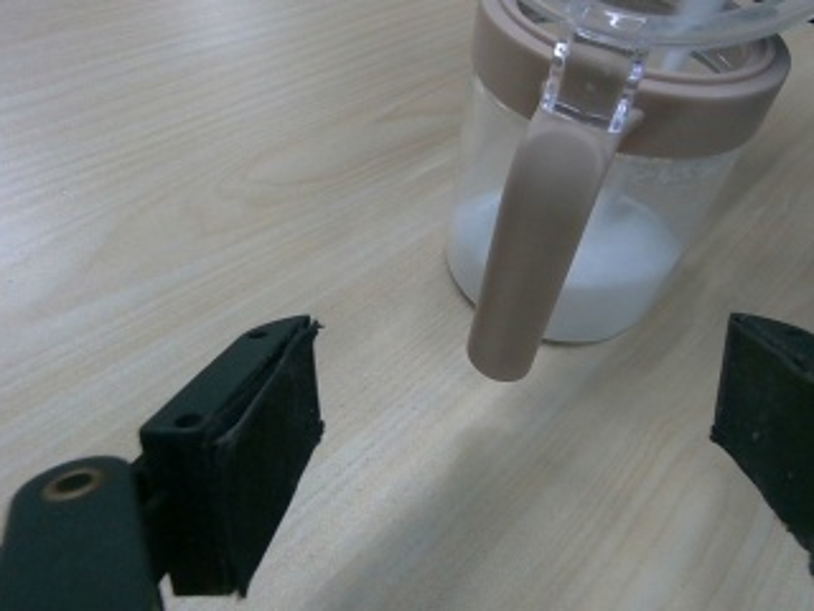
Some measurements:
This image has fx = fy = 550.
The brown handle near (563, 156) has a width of 1.7cm.
